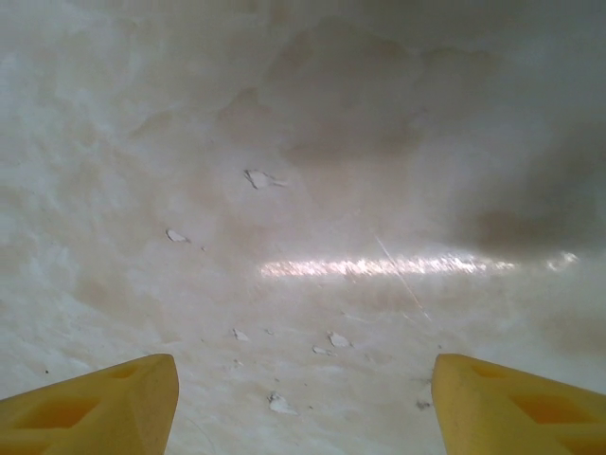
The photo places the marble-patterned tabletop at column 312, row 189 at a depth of 12.9 cm.
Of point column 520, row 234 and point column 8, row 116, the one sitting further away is point column 8, row 116.
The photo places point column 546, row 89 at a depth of 9.4 cm.
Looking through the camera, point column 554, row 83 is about 9.3 cm away.
